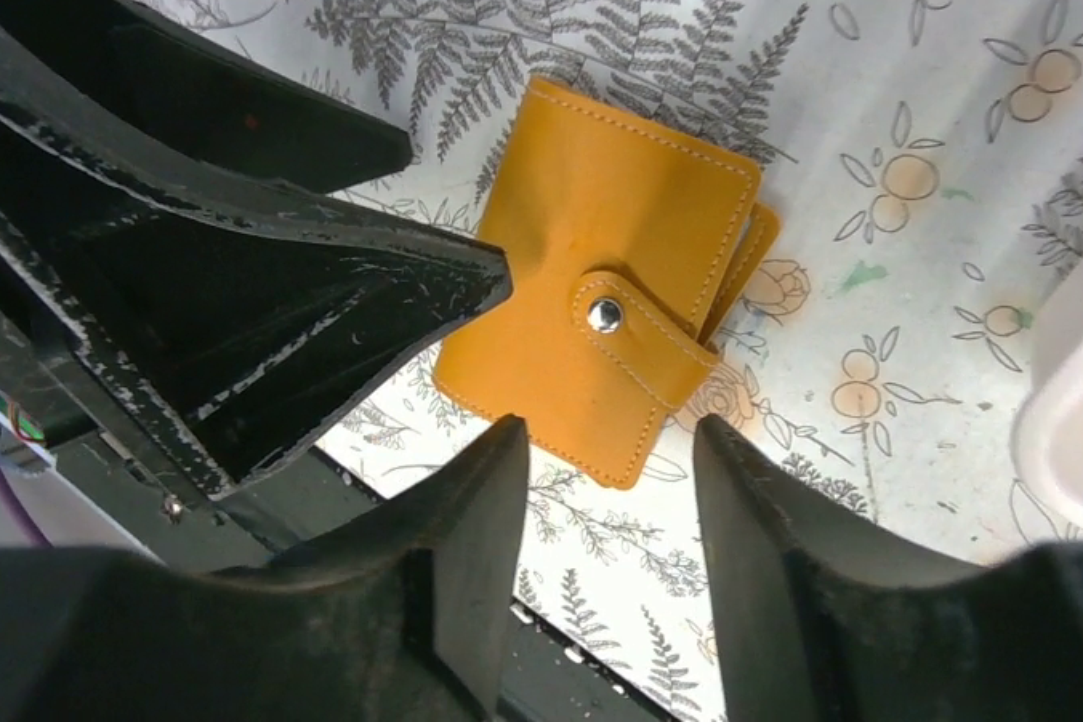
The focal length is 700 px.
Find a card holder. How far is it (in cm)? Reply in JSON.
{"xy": [628, 224], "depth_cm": 18.5}
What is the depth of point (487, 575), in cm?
9.6
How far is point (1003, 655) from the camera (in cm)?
3.5
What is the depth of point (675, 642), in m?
0.240
